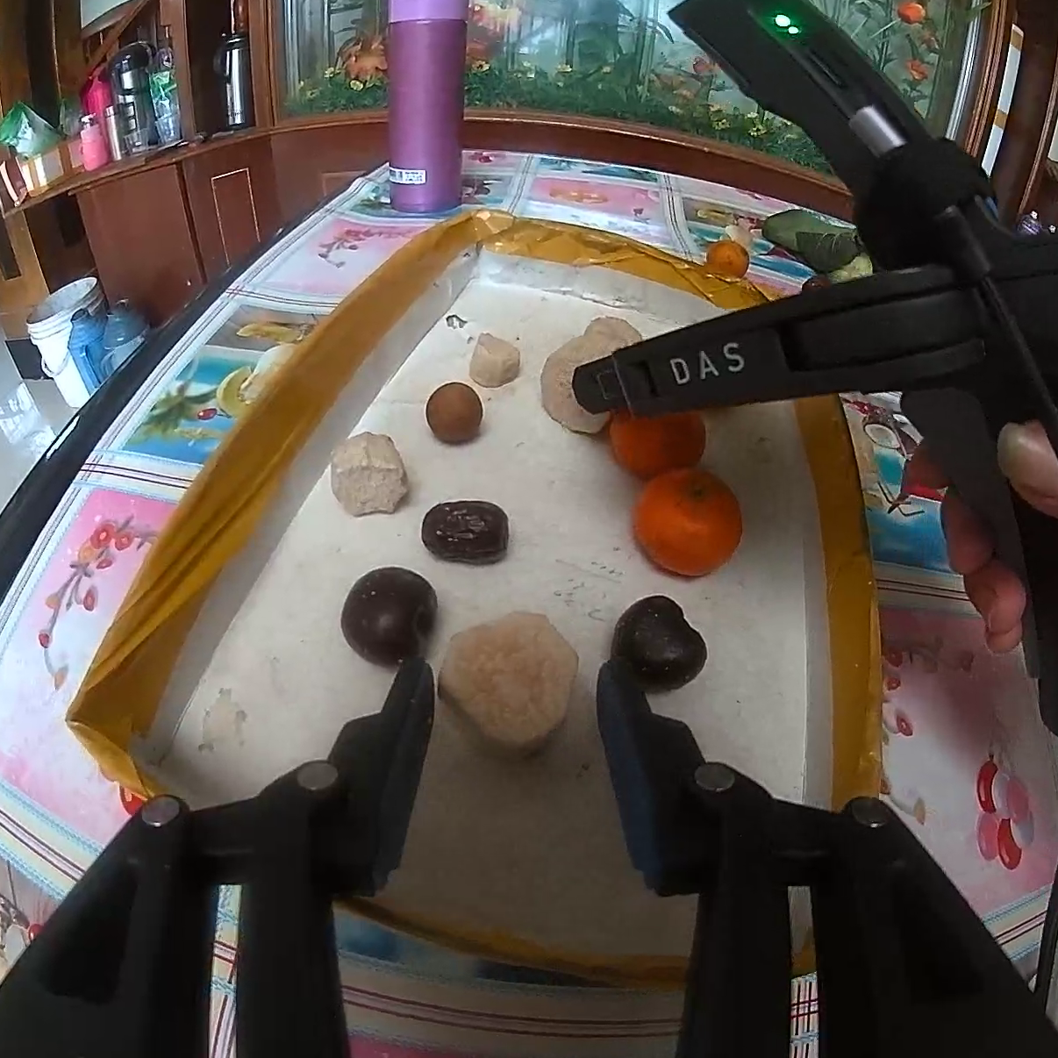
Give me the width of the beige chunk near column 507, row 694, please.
2.9 centimetres

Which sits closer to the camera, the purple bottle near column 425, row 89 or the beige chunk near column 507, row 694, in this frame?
The beige chunk

